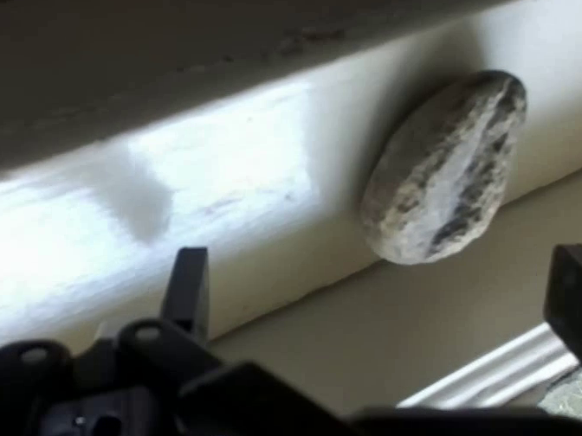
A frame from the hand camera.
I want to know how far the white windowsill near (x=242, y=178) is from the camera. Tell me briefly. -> From where the picture was taken, the white windowsill near (x=242, y=178) is about 162 mm away.
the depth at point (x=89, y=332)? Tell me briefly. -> From the lens, point (x=89, y=332) is about 169 mm away.
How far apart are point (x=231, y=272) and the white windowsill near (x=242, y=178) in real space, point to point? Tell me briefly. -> The distance of point (x=231, y=272) from the white windowsill near (x=242, y=178) is about 33 mm.
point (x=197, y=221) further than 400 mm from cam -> Nope.
